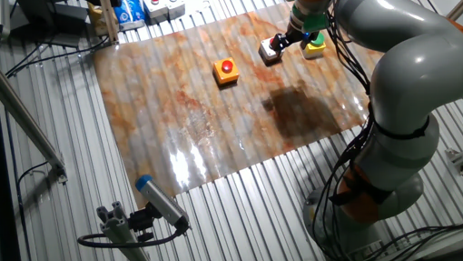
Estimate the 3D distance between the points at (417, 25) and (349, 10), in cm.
13.6
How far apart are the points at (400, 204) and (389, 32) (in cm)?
40.8
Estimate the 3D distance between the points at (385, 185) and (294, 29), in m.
0.52
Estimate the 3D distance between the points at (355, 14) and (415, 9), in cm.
11.2
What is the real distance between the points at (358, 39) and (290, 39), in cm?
40.0
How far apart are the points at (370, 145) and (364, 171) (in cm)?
6.4
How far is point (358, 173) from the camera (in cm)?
93.9
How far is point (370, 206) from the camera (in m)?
0.94
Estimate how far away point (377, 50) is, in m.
0.87
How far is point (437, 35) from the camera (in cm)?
73.4
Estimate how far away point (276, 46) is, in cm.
126.3
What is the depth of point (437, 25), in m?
0.77
